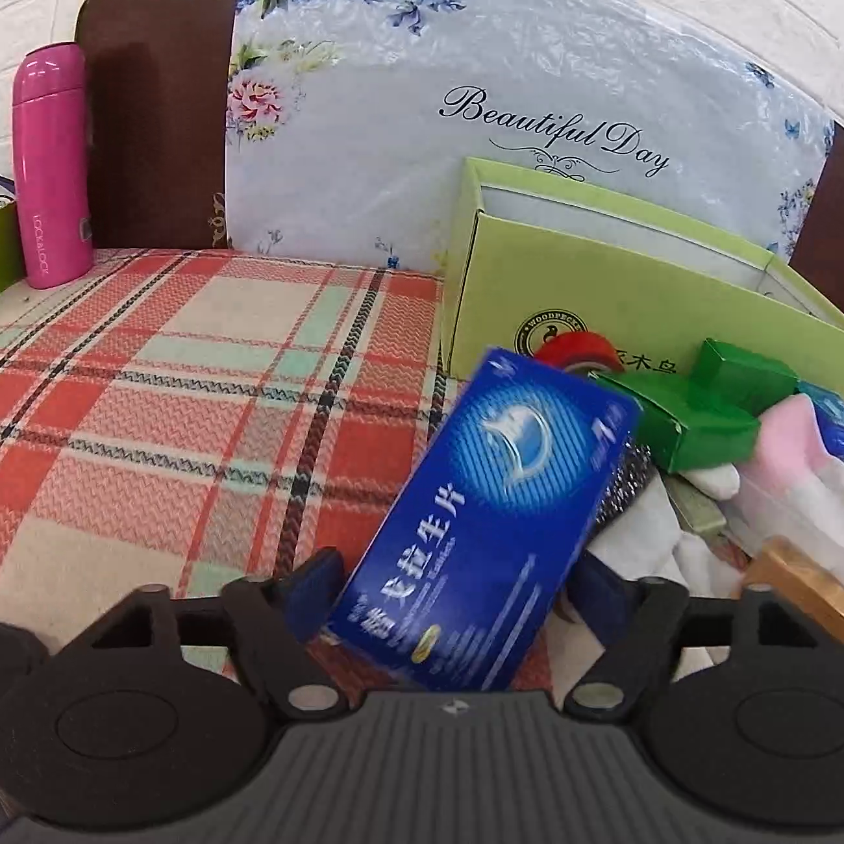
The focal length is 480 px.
### Is the strip of image to the left of the gold box at pixel [819, 598] wider than the strip to its right?
Options: yes | no
yes

### Would pulling the gold box at pixel [819, 598] to the right bring it closer to the centre of the photo?
Options: no | yes
no

